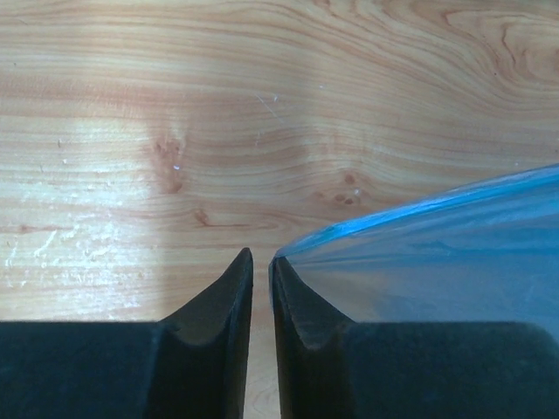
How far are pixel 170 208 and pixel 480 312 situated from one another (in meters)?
0.18

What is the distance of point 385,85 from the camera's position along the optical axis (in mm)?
205

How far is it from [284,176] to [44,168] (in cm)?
10.9

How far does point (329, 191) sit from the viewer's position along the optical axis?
0.20m

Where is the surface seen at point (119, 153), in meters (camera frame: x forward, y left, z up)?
(0.168, 0.073, 0.026)

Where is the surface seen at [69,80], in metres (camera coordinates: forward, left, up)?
(0.162, 0.093, 0.057)

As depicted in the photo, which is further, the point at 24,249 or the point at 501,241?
the point at 501,241

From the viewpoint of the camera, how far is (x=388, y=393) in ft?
0.10

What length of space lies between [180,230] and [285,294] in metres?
0.09

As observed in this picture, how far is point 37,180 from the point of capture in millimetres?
159

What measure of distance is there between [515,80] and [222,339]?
242 millimetres

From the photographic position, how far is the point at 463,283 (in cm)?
21.3

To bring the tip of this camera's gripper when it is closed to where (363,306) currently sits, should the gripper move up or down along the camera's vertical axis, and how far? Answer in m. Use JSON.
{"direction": "down", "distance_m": 0.030}

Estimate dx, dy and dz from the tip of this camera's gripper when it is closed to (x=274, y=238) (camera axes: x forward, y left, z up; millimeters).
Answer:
(39, -5, 5)

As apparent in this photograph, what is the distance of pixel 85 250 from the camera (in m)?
0.16

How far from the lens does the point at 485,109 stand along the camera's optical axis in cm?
22.2

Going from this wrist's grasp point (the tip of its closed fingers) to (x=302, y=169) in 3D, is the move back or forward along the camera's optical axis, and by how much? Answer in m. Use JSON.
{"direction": "forward", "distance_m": 0.043}

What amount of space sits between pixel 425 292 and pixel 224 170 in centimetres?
12.6

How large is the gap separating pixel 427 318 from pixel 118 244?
0.16 m

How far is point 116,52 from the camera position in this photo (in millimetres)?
168

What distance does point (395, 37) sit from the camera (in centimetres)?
20.7

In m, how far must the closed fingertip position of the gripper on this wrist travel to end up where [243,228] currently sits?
0.04

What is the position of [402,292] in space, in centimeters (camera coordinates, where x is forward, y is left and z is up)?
(20.3, -6.5, -4.4)

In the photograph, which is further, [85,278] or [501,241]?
[501,241]

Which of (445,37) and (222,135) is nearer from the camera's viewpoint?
(222,135)
